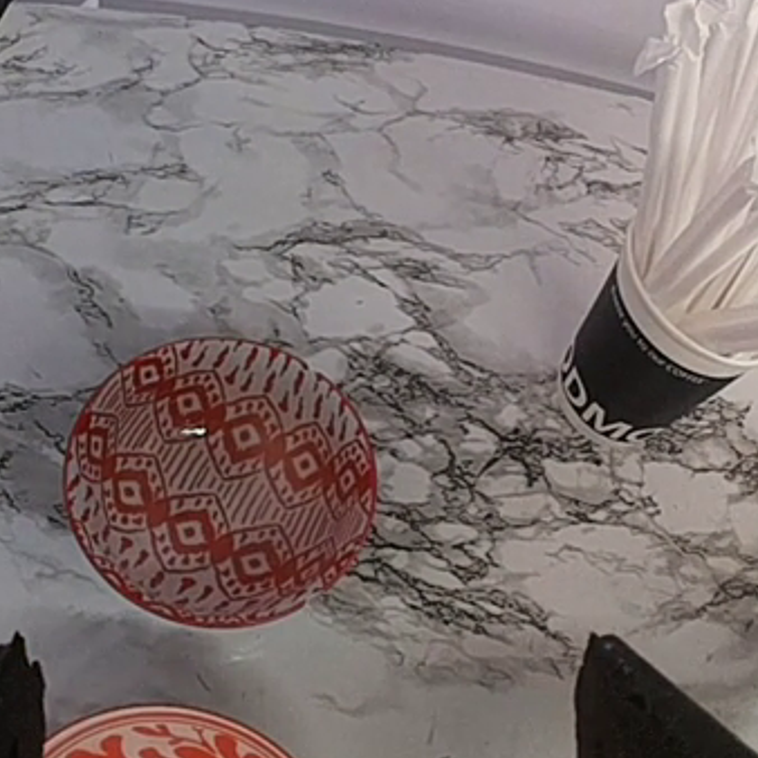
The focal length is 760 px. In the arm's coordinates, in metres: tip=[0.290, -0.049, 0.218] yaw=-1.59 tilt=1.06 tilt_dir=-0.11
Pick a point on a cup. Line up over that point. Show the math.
Cup: at (633, 371)
Where the gripper would land: (236, 737)
Offset right in the image ≈ 0.168 m
Offset up in the image ≈ 0.143 m
Image right, in the arm's axes = (cos(yaw), sin(yaw)) = (cos(-1.59), sin(-1.59)) = (-0.019, -1.000)
Image up, in the arm's axes = (-sin(yaw), cos(yaw)) = (1.000, -0.019)
Move = offset right × image right + offset up × image up = 0.168 × (-0.019, -1.000) + 0.143 × (1.000, -0.019) = (0.140, -0.171) m
Goal = tip + move = (0.290, -0.049) + (0.140, -0.171) = (0.430, -0.220) m
Distance to move = √(0.140² + (-0.171)²) = 0.221 m
Lined up before moving (within 0.02 m)? 0.221 ≥ 0.02, so no
